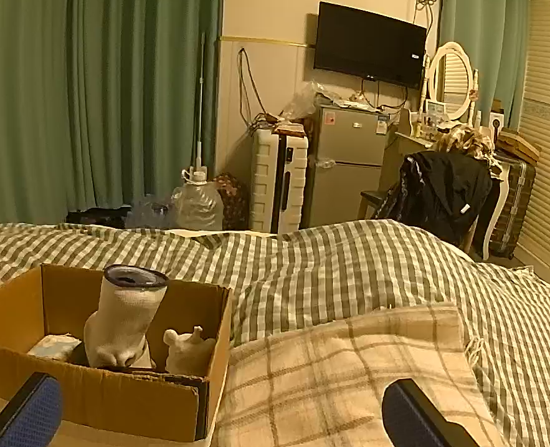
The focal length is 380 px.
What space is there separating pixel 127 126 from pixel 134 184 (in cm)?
38.2

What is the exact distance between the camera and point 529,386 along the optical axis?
0.383 metres

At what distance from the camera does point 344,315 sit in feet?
1.433

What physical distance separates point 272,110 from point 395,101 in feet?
2.675

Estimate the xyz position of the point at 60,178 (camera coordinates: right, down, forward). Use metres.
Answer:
(-1.264, -0.298, 2.036)

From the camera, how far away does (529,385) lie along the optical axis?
383mm

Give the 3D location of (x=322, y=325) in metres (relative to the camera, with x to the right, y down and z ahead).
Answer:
(0.055, 0.111, 0.413)

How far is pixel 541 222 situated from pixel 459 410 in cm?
257.9

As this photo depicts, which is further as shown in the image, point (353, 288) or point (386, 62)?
point (386, 62)

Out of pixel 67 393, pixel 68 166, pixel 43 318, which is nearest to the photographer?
pixel 67 393

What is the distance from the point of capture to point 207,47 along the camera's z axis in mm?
2155

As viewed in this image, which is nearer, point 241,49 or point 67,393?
point 67,393

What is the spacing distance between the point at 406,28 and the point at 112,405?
8.486ft

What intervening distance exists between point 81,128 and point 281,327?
2191 mm

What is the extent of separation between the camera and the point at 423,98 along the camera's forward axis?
228.8cm

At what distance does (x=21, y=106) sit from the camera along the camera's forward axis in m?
1.444

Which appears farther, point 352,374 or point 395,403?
point 352,374

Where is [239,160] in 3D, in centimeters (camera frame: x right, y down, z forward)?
(-21.7, -39.7, 239.6)

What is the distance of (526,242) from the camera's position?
2.335 metres

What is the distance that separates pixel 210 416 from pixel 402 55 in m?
2.495

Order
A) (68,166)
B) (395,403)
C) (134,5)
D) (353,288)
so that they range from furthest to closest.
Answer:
1. (68,166)
2. (134,5)
3. (353,288)
4. (395,403)

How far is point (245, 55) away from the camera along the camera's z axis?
2.177 m

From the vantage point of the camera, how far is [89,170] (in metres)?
2.250
